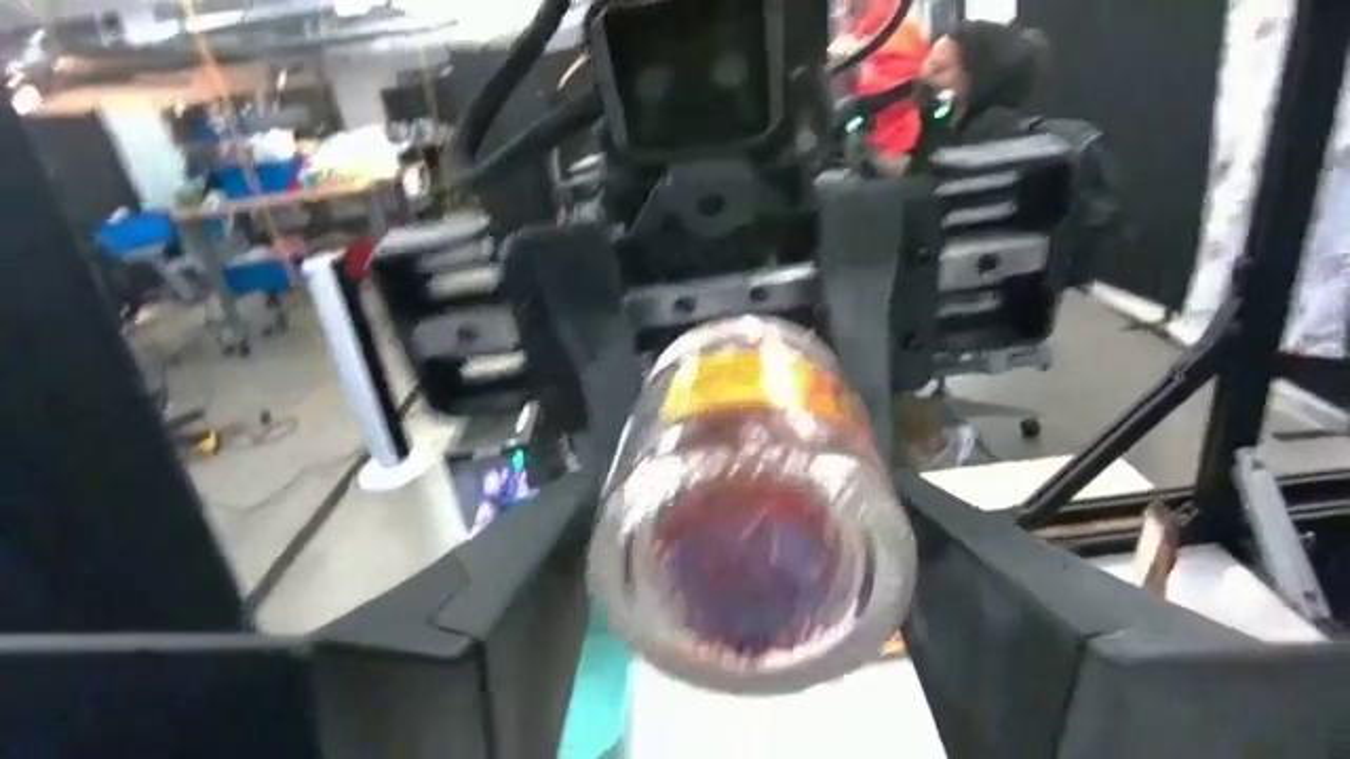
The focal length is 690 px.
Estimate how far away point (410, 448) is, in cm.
302.8
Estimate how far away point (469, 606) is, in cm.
6.3
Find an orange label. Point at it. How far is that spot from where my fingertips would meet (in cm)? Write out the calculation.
Where the fingertips would meet: pixel (742, 504), depth ≈ 11.0 cm
Orange label: pixel (739, 378), depth ≈ 8.8 cm
Forward = object depth - fingertip depth = 8.8 - 11.0 = -2.2 cm
Right of the fingertips ≈ -0.2 cm
Down from the fingertips ≈ -2.0 cm
Total distance = √(forward² + right² + down²) = √((-2.2)² + (-0.2)² + (-2.0)²) = 3.0 cm
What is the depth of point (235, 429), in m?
3.615
